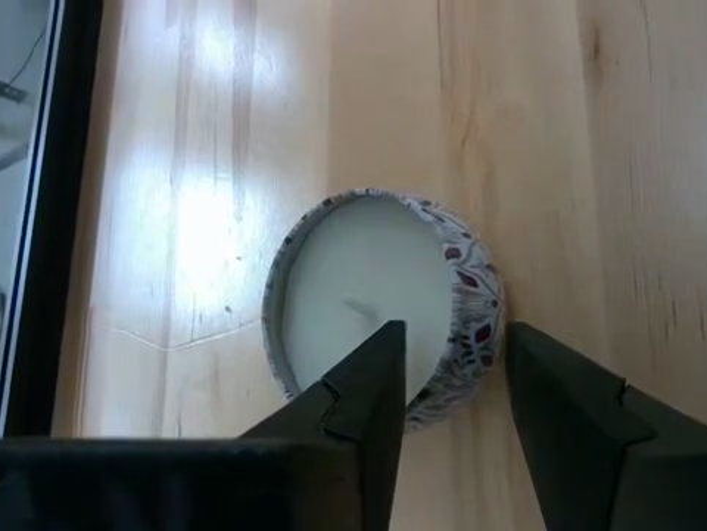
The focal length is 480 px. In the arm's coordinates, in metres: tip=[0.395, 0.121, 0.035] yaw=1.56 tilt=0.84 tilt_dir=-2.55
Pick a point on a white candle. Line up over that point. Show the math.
White candle: pixel (382, 310)
Going straight down, the gripper lands at: (458, 352)
Gap right in the picture ≈ -0.017 m
Gap up in the picture ≈ 0.011 m
Picture right, in the arm's axes = (cos(yaw), sin(yaw)) = (cos(1.56), sin(1.56)) = (0.011, 1.000)
Picture up, in the arm's axes = (-sin(yaw), cos(yaw)) = (-1.000, 0.011)
Move = gap right × picture right + gap up × picture up = -0.017 × (0.011, 1.000) + 0.011 × (-1.000, 0.011) = (-0.011, -0.017) m
Target = tip + move = (0.395, 0.121) + (-0.011, -0.017) = (0.384, 0.104) m
Length of the move = √((-0.011)² + (-0.017)²) = 0.02025 m
Lined up already (within 0.02 m)? 0.02025 ≥ 0.02, so no
